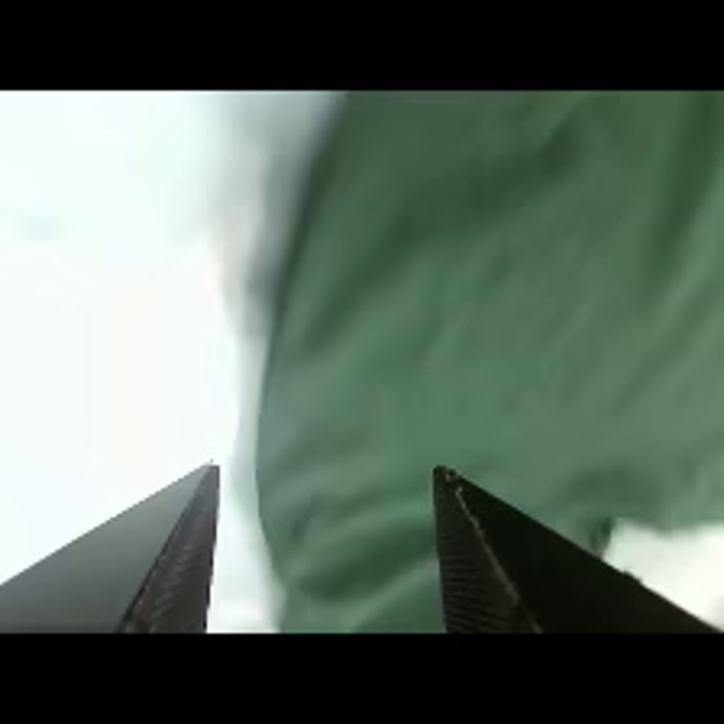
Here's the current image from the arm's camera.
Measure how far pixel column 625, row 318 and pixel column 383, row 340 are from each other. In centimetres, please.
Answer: 11.3 cm
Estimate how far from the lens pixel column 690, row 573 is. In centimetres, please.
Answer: 55.2 cm
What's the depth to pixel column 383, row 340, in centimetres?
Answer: 24.2 cm
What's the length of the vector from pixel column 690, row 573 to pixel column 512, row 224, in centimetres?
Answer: 41.8 cm
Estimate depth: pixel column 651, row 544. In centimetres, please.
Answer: 47.5 cm
